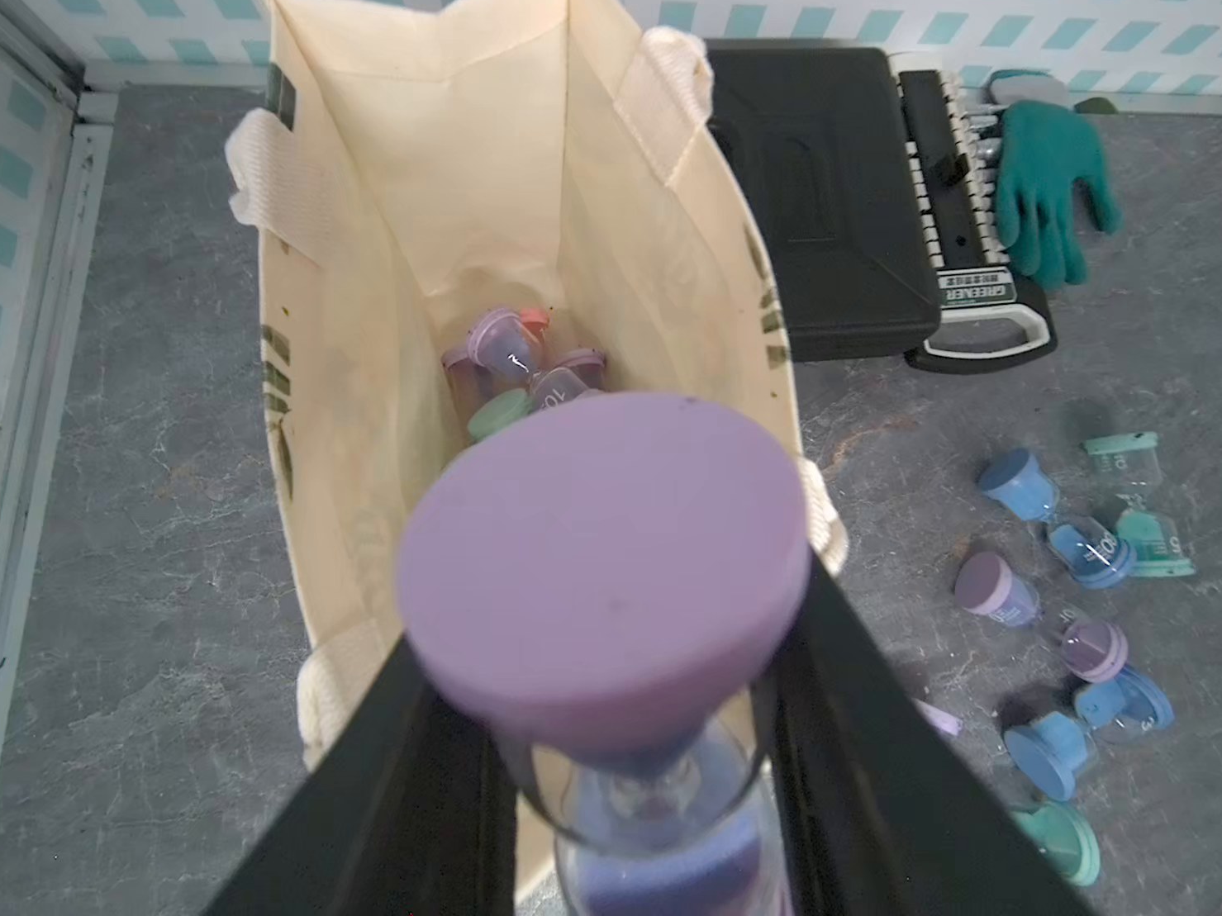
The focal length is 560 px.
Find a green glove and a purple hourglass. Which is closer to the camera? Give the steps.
Green glove: at (1048, 183), depth ≈ 47.7 cm
Purple hourglass: at (602, 561), depth ≈ 6.9 cm
Comparison: 6.9 < 47.7
Answer: purple hourglass
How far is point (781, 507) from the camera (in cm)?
7.3
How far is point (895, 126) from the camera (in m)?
0.46
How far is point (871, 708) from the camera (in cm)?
6.2
